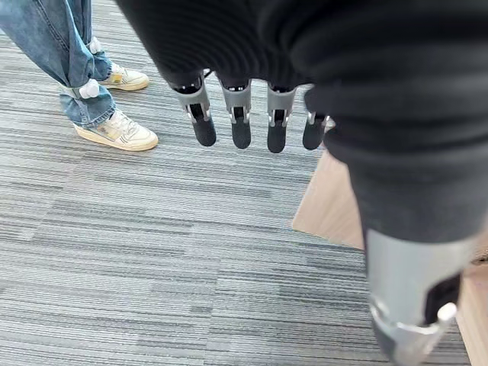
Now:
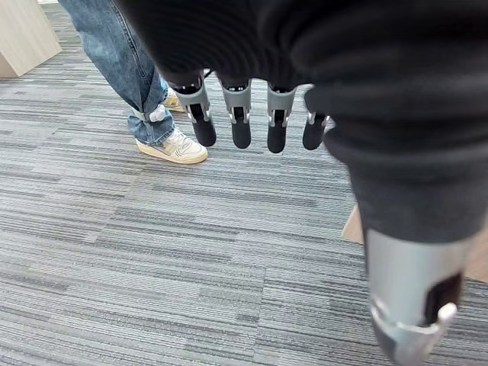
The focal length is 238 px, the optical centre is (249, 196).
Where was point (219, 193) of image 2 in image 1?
[171, 183]
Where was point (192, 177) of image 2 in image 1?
[141, 166]
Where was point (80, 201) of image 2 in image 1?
[10, 194]
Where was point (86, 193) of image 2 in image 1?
[17, 184]
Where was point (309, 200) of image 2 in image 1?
[264, 190]
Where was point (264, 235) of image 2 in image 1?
[219, 228]
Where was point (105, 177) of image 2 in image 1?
[39, 165]
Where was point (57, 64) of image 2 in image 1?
out of view
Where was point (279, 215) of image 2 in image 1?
[234, 206]
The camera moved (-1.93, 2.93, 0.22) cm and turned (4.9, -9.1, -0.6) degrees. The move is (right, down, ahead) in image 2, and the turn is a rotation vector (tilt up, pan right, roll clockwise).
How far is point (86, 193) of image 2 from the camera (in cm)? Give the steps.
Same point in image 1: (17, 184)
Lens distortion: small
Without the rotation = (17, 184) rotated by (-4.9, 9.1, 0.6) degrees = (81, 203)
Parallax in y = 203 - 193 = 10 px
Pixels from centre = 203 - 196 = 7 px
Depth = (focal length × move down - pixels from centre × move ahead) / parallax = (238 × 2.93 - 7 × 0.22) / 10 = (697.34 - 1.54) / 10 = 695.8 / 10 = 69.6 cm
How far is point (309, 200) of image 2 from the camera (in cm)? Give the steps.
Same point in image 1: (264, 190)
Lens distortion: small
Without the rotation = (264, 190) rotated by (-4.9, 9.1, 0.6) degrees = (303, 211)
Parallax in y = 211 - 200 = 11 px
Pixels from centre = 211 - 196 = 15 px
Depth = (focal length × move down - pixels from centre × move ahead) / parallax = (238 × 2.93 - 15 × 0.22) / 11 = (697.34 - 3.3) / 11 = 694.04 / 11 = 63.1 cm
